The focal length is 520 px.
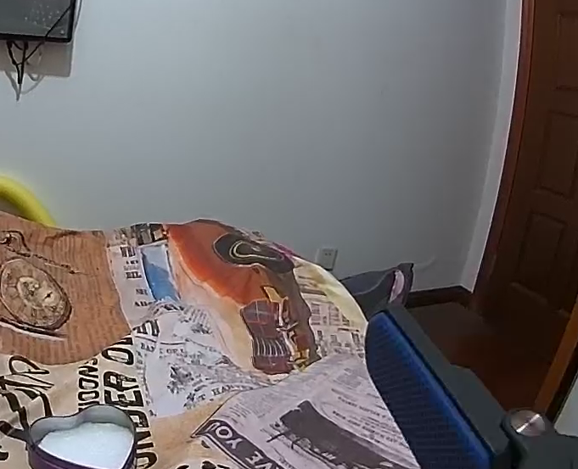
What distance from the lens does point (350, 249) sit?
2.102 metres

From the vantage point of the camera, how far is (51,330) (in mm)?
706

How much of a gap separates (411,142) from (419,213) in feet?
1.048

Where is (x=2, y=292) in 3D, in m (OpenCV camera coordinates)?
(-0.412, 0.096, 0.679)

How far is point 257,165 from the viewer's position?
1.783 meters

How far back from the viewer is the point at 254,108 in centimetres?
170.9

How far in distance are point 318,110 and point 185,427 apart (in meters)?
1.491

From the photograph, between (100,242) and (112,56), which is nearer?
(100,242)

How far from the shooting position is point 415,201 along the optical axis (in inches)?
85.85

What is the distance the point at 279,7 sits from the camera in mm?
1635

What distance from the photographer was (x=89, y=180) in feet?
5.041

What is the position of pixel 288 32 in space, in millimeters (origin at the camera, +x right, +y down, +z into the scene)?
(17, -674, 1678)

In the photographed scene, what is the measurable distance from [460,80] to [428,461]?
2.241m

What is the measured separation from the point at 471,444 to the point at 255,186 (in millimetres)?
1744

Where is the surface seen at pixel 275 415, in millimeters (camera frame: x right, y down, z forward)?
(-6, 184, 511)

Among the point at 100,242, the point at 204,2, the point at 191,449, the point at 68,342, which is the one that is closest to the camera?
the point at 191,449

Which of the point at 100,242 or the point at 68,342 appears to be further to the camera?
the point at 100,242

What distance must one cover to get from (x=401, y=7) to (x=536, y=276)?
1229 mm

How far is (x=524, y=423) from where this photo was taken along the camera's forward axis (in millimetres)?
81

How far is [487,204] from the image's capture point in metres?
2.337

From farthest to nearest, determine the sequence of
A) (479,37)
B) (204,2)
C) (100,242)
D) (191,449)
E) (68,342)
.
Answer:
(479,37), (204,2), (100,242), (68,342), (191,449)

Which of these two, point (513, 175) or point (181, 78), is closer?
point (181, 78)

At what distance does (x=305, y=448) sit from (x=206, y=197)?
4.396 ft
